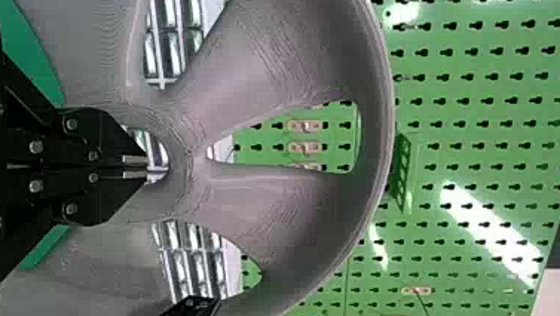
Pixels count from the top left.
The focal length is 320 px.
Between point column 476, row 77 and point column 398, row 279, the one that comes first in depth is point column 476, row 77.
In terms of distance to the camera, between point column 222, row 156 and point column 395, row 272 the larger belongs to point column 395, row 272.
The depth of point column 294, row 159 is 74 centimeters.
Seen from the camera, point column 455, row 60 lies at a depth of 66 centimeters.
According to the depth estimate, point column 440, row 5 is 63 centimeters from the camera.
